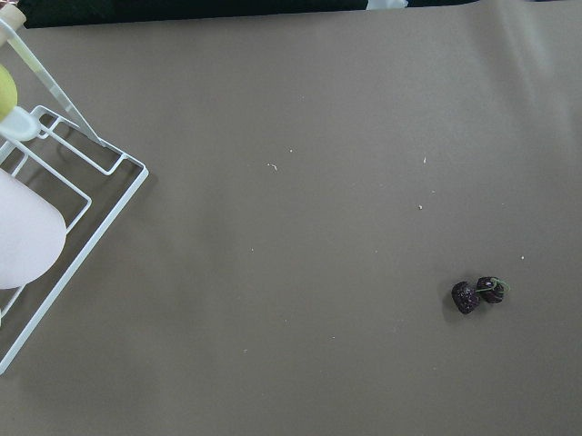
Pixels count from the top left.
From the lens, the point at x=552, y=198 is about 46 cm away.
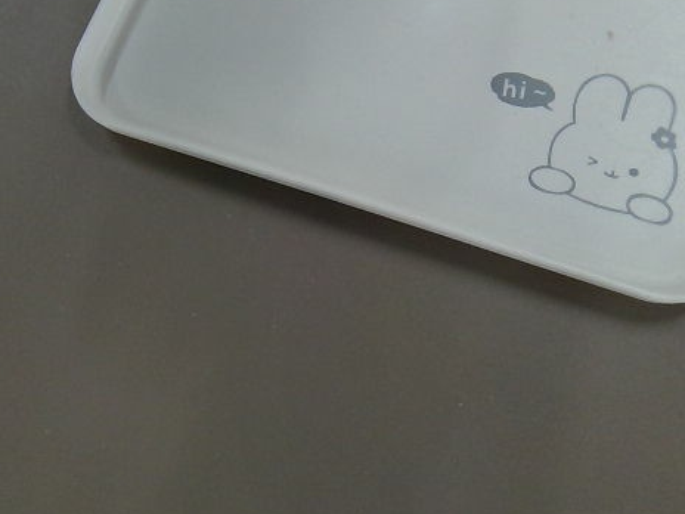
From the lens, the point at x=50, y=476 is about 28 cm away.
